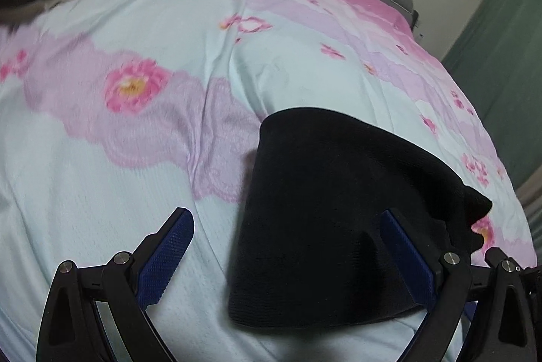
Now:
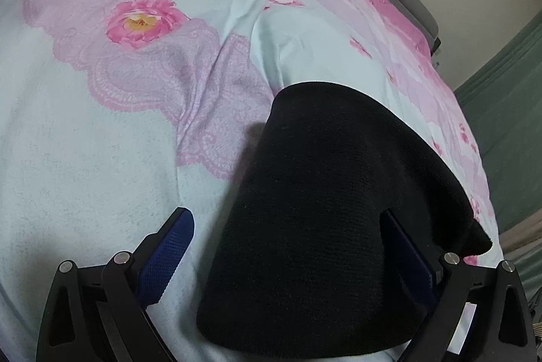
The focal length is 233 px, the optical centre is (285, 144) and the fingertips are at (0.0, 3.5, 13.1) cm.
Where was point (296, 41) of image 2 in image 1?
[270, 66]
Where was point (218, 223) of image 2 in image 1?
[236, 236]
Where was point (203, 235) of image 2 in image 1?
[227, 247]
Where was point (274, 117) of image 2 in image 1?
[261, 146]
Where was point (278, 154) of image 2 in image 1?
[266, 177]
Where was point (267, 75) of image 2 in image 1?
[251, 105]
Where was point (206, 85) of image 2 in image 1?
[201, 130]
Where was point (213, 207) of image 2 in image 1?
[231, 225]
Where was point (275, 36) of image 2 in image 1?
[251, 68]
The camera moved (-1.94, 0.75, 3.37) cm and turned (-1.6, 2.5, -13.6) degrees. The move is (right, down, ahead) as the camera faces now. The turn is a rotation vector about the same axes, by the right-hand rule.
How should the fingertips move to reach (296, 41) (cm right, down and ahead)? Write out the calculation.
Match in image 1: (270, 66)
Lens distortion: small
Corrected for the turn = (270, 66) rotated by (1.6, -2.5, 13.6) degrees = (279, 56)
Parallax in x = 279 − 296 = -17 px
Pixels from centre = 279 − 285 = -6 px
Depth = (focal length × move right − pixels from centre × move ahead) / parallax = (233 × (-1.94) − (-6) × 3.37) / (-17) = (-452.02 − (-20.22)) / (-17) = -431.8 / (-17) = 25.4 cm
Right of the camera ≈ 1.3 cm
Down from the camera ≈ -12.1 cm
From the fingertips = (right, down, depth) − fingertips = (1.3, -12.1, 25.4) − (0.0, 3.5, 13.1) = (1.3, -15.6, 12.3) cm
Between the fingers? no
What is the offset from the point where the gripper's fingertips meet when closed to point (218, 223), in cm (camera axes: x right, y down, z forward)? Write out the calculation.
Match in image 1: (236, 236)
Lens distortion: too large to triangulate
Depth ≈ 12.1 cm
Right of the camera ≈ -3.7 cm
Down from the camera ≈ 4.4 cm
From the fingertips = (right, down, depth) − fingertips = (-3.7, 4.4, 12.1) − (0.0, 3.5, 13.1) = (-3.7, 0.9, -1.0) cm
Between the fingers? maybe
